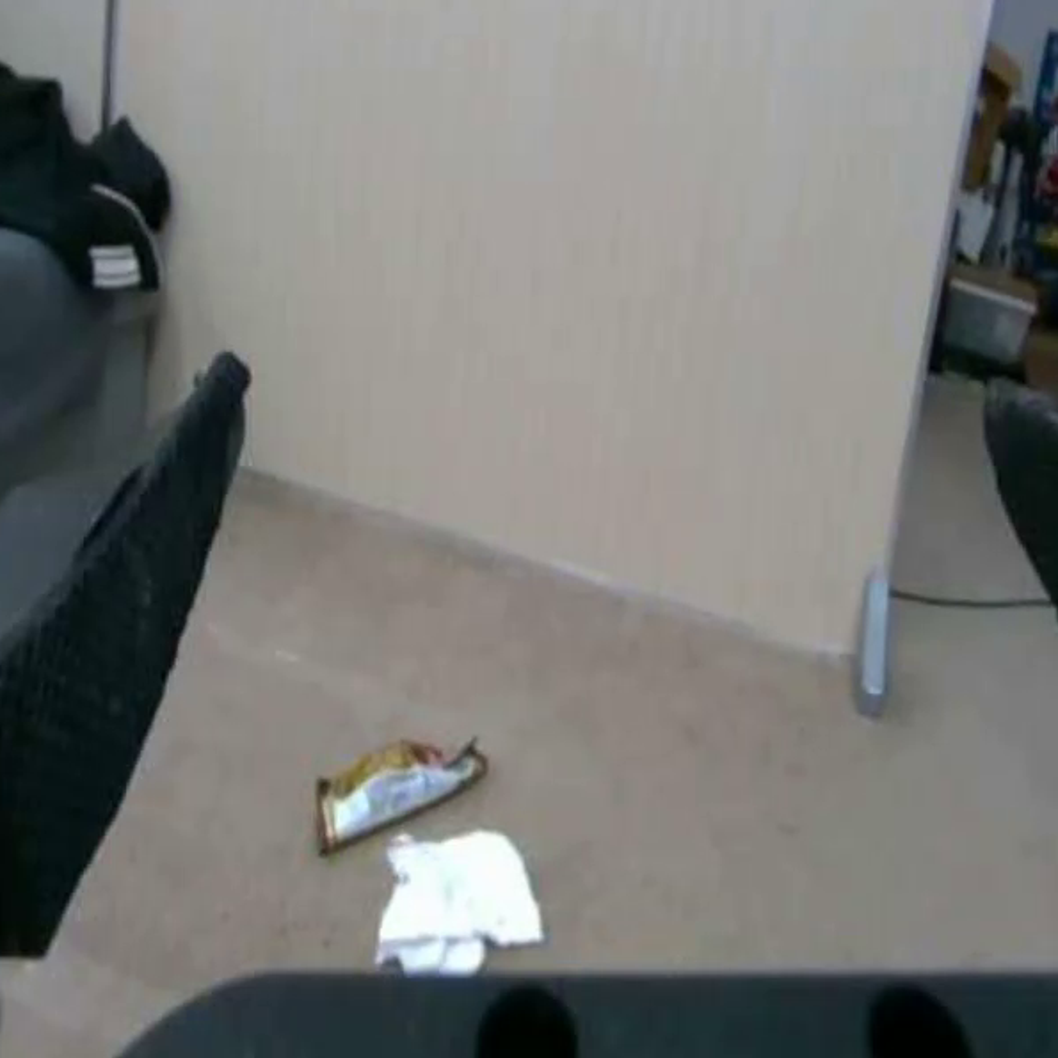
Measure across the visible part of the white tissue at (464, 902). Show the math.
Real size ≈ 12.6 cm
Opposite edges: (388, 902), (536, 902)
Size in pixels = 536 - 388 = 148 px
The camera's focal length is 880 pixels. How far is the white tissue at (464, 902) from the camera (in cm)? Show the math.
Distance = focal length · real size / size in pixels = 880 · 12.6 / 148 = 74.9 cm
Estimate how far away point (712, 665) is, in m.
1.201
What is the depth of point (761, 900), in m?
0.826
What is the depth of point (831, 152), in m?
1.216
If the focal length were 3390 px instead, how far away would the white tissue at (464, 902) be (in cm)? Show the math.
Distance = focal length · real size / size in pixels = 3390 · 12.6 / 148 = 288.6 cm
